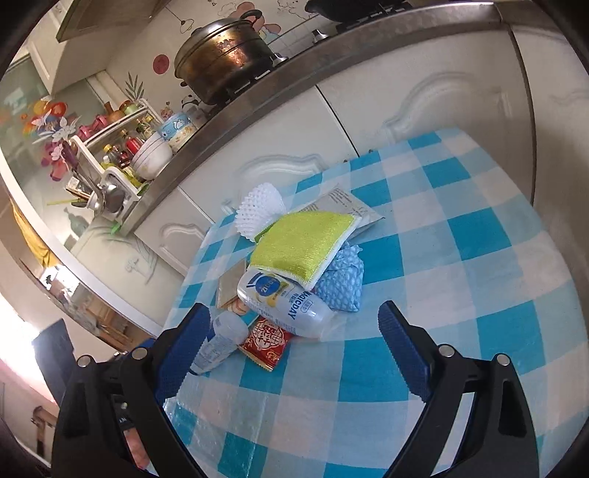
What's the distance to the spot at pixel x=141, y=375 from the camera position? 5.3 centimetres
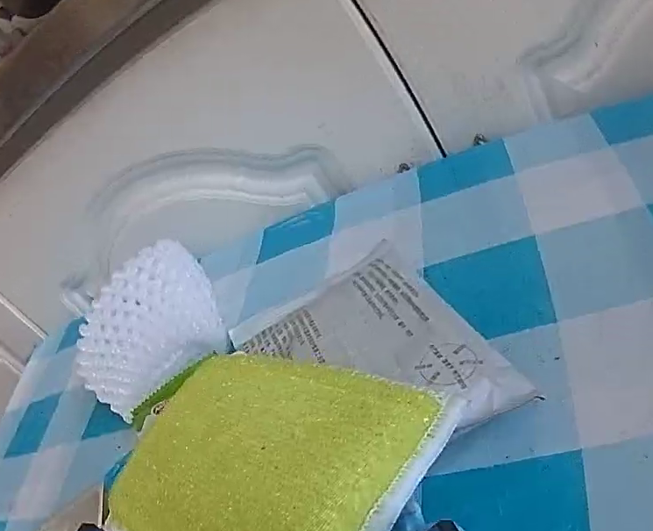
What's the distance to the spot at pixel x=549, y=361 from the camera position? 18.4 centimetres
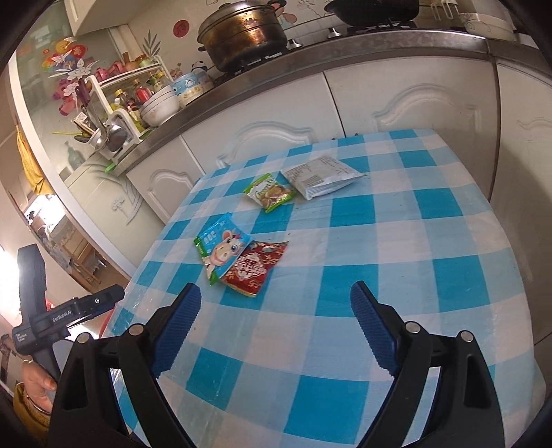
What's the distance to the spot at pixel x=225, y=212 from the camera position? 37.0 centimetres
